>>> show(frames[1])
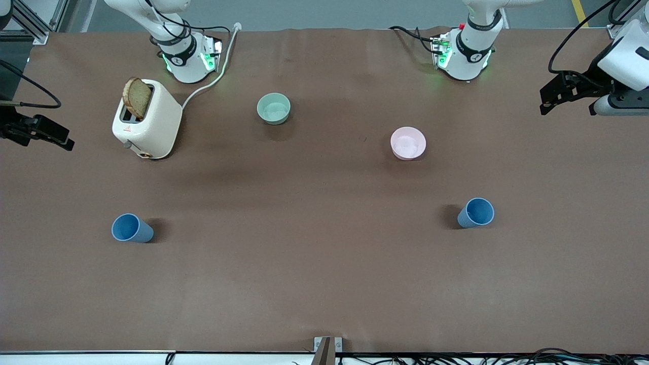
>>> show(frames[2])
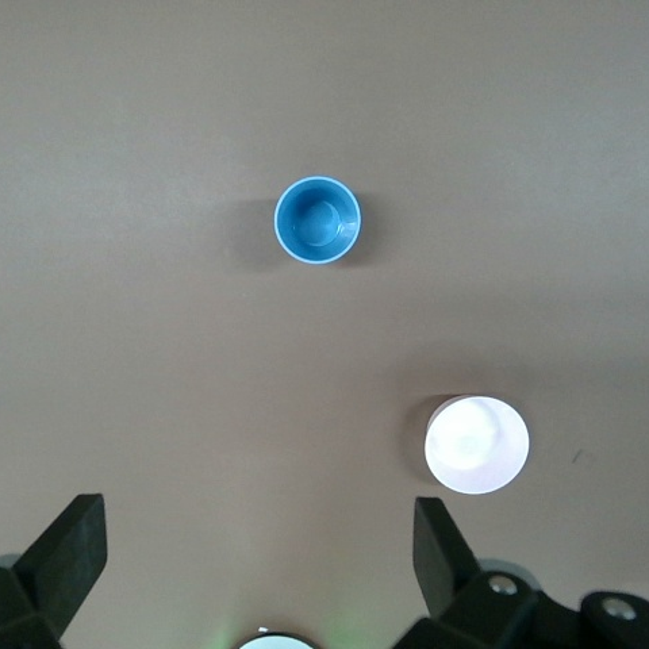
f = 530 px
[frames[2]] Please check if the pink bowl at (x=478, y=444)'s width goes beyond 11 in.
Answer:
No.
